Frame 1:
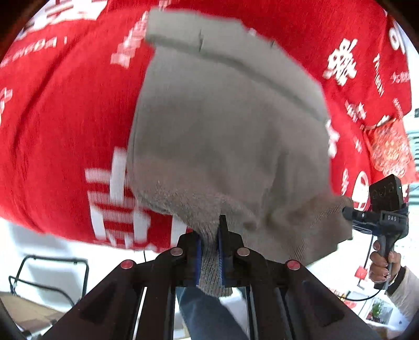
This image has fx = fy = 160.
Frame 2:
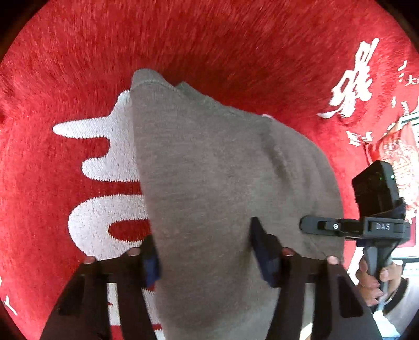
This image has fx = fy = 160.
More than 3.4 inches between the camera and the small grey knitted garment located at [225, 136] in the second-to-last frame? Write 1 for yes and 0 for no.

1

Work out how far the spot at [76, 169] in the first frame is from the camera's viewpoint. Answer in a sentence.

The camera sees the spot at [76, 169] in the first frame at a depth of 5.2 inches.

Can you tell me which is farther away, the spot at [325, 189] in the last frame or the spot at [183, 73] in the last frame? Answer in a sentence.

Out of the spot at [325, 189] in the last frame and the spot at [183, 73] in the last frame, the one further from the camera is the spot at [325, 189] in the last frame.

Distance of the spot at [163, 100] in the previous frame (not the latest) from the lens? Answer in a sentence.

The photo places the spot at [163, 100] in the previous frame (not the latest) at a depth of 6.8 inches.

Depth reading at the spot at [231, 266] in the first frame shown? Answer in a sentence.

The spot at [231, 266] in the first frame shown sits 2.8 inches from the camera.

